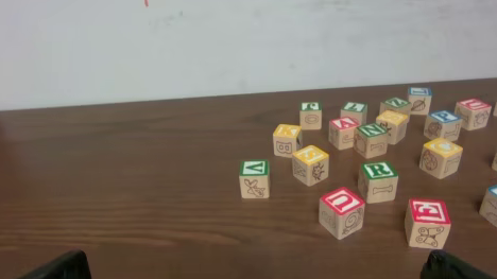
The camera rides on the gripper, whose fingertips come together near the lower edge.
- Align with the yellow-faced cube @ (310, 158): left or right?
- right
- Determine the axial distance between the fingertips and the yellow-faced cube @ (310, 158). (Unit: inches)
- 10.4 inches from the fingertips.
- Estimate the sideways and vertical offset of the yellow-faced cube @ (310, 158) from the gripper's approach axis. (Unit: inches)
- The alignment correction needed for the yellow-faced cube @ (310, 158) in the tool frame is 2.5 inches to the right and 4.1 inches down.
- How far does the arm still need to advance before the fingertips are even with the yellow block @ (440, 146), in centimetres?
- 26.5 centimetres from the fingertips.
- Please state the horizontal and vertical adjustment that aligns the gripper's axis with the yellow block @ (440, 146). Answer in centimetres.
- To line the gripper up with the yellow block @ (440, 146) in its own frame, it should move 20.3 centimetres to the right and 9.0 centimetres down.
